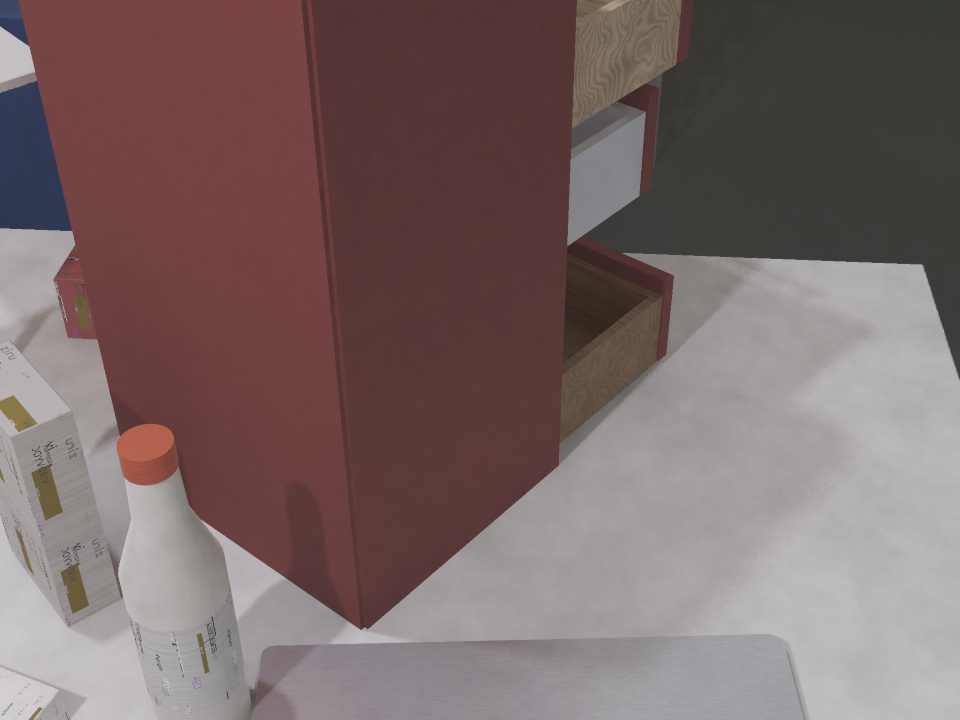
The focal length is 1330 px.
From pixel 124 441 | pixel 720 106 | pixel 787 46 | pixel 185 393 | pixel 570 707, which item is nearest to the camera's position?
pixel 124 441

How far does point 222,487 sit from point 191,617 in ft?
0.633

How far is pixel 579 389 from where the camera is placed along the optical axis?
1026 millimetres

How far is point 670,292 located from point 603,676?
1.155 ft

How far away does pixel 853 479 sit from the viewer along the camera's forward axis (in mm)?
1011

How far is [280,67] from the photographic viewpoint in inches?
25.90

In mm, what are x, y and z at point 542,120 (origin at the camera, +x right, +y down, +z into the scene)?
(38, -147, 816)

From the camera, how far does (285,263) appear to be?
74.0 centimetres

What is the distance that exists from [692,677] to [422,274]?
0.313 metres

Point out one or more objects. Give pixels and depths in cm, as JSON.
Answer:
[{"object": "bottle", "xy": [177, 590], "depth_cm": 73.5}]

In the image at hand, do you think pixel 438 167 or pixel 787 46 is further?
pixel 787 46

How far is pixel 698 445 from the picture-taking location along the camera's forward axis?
104.3 cm

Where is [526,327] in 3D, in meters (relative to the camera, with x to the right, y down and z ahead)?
(0.032, -0.022, 0.902)

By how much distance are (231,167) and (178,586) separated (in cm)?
23.3

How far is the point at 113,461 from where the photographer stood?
3.390 feet

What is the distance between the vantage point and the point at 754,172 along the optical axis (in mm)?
2613

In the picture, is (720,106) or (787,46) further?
(787,46)

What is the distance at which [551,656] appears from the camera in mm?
864
